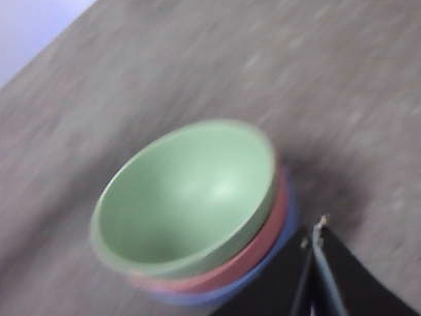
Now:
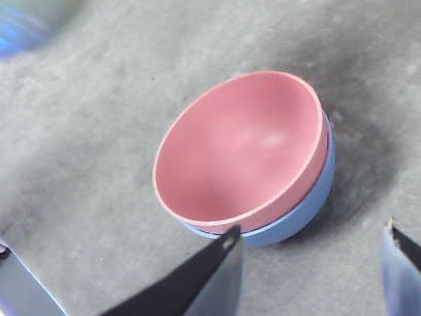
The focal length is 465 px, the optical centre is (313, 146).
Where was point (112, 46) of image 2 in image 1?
[63, 118]
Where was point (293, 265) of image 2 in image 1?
hidden
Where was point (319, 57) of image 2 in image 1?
[269, 113]
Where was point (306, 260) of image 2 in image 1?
hidden
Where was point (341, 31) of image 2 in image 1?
[288, 89]
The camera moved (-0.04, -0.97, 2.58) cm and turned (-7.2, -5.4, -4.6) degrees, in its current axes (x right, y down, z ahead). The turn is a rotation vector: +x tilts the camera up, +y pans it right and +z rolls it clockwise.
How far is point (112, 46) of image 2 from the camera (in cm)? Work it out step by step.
Match in image 1: (63, 118)
Lens distortion: small
With the camera's turn undone = (63, 118) rotated by (7.2, 5.4, 4.6) degrees = (118, 43)
Disparity in x = 118 - 112 = 6 px, too small to triangulate
Depth by eye ≈ 66.1 cm
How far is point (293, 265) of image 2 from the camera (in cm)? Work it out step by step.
Match in image 1: hidden, so can't triangulate
Depth by eye ≈ 39.6 cm
